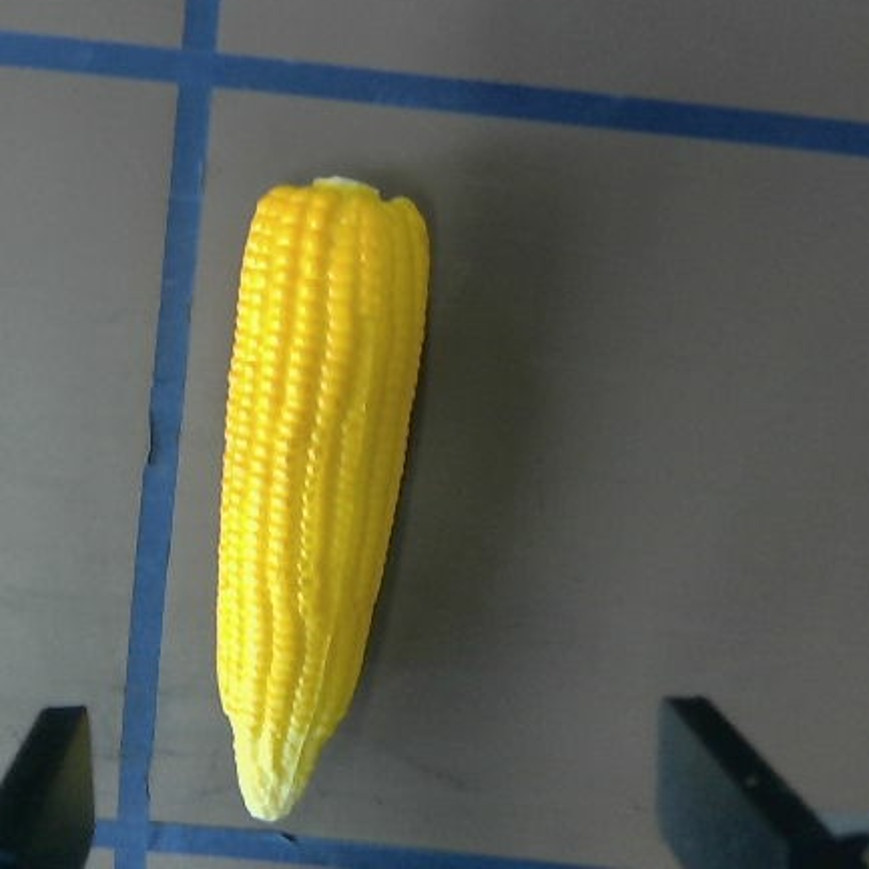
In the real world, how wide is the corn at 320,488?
The breadth of the corn at 320,488 is about 4.9 centimetres.
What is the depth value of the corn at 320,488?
The distance between the camera and the corn at 320,488 comes out to 24.5 centimetres.
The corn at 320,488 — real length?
The actual length of the corn at 320,488 is close to 18.4 centimetres.
